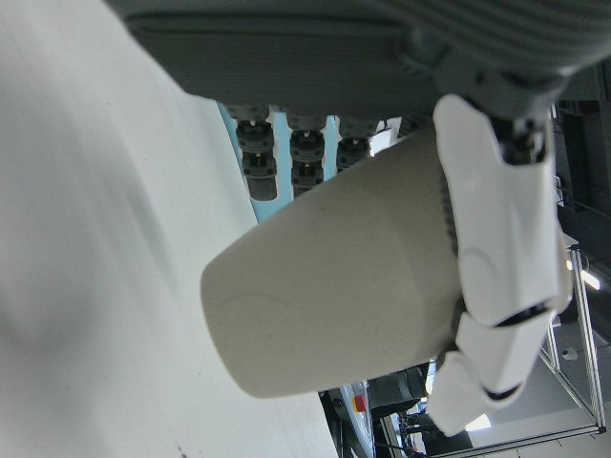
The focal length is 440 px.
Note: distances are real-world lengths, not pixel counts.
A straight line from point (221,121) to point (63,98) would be 27 cm long.
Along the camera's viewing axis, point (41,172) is 20 cm out.
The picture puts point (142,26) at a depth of 8 cm.
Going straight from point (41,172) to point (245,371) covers 14 cm.
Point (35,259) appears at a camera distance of 18 cm.
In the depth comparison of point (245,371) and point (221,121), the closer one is point (245,371).
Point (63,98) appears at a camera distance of 23 cm.
